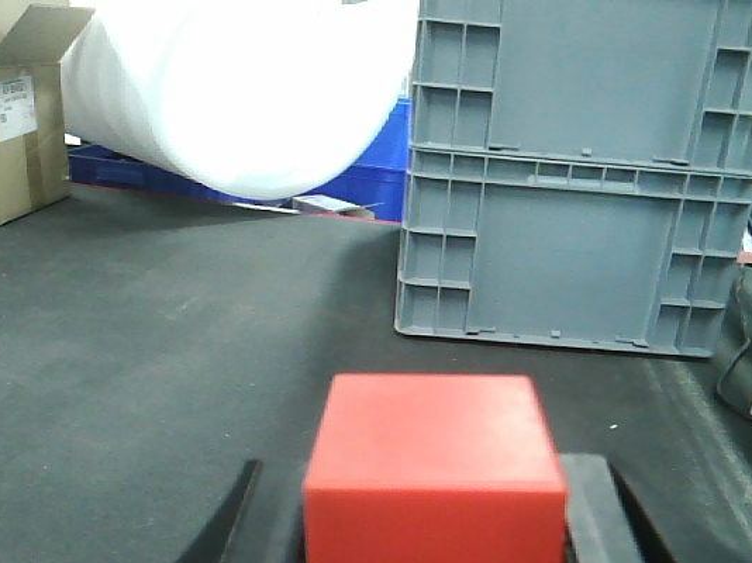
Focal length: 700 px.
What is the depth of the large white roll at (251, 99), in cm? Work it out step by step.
Actual size ~ 61.4 cm
Edge pixels: (65, 99), (395, 99)
Apparent size = 395 - 65 = 330 px
Distance = focal length * actual size / apparent size = 700 * 61.4 / 330 = 130.2 cm
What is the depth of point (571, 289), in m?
0.84
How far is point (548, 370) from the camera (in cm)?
79.9
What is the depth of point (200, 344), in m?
0.79
